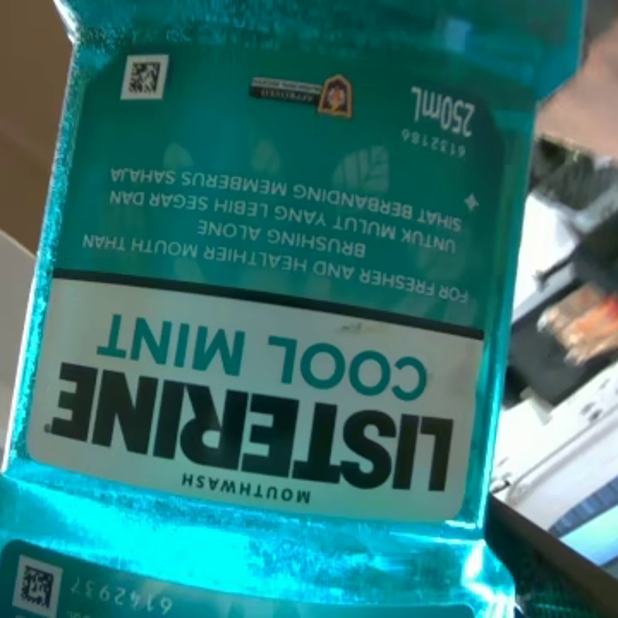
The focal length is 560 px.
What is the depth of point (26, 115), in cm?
86.4
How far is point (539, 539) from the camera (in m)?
0.073
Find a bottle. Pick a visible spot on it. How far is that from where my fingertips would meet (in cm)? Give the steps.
Where the fingertips would meet: at (239, 511), depth ≈ 9.5 cm
Bottle: at (242, 479), depth ≈ 7.1 cm
Forward = object depth - fingertip depth = 7.1 - 9.5 = -2.4 cm
Right of the fingertips ≈ 0.1 cm
Down from the fingertips ≈ -1.3 cm
Distance = sqrt(forward^2 + right^2 + down^2) = sqrt((-2.4)^2 + 0.1^2 + (-1.3)^2) = 2.7 cm
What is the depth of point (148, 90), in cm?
7.8
